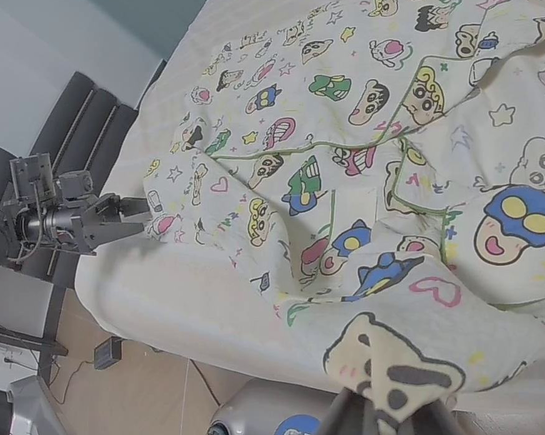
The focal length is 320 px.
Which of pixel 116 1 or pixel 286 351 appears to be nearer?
pixel 286 351

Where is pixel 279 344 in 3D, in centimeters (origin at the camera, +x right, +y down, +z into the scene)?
(0.3, 10.6, 26.7)

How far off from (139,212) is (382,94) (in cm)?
39.0

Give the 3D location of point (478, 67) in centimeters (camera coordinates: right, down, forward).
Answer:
(15.6, -12.1, 20.3)

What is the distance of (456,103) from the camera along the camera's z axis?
0.725 feet

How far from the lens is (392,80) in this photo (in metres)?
0.27

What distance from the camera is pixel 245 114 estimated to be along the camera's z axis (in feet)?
1.41

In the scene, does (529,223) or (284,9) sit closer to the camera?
(529,223)

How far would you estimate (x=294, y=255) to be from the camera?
26.2 cm

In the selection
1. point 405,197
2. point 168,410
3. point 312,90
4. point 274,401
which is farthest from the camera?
point 168,410

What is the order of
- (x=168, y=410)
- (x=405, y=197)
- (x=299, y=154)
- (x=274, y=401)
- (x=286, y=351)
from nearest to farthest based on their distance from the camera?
1. (x=405, y=197)
2. (x=286, y=351)
3. (x=299, y=154)
4. (x=274, y=401)
5. (x=168, y=410)

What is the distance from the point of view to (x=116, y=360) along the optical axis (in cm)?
132.2

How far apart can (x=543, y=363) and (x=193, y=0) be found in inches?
91.19

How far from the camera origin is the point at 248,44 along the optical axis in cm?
53.5

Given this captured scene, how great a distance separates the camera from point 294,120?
353mm

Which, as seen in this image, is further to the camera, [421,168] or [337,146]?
[337,146]

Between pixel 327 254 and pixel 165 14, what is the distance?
2314 millimetres

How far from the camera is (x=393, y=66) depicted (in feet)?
0.93

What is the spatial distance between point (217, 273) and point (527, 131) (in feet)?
1.00

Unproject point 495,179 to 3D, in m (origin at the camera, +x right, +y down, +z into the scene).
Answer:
(0.146, -0.025, 0.179)

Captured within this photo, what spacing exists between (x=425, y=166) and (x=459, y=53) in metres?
0.11

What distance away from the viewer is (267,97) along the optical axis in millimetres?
410

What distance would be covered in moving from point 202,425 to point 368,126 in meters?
0.98
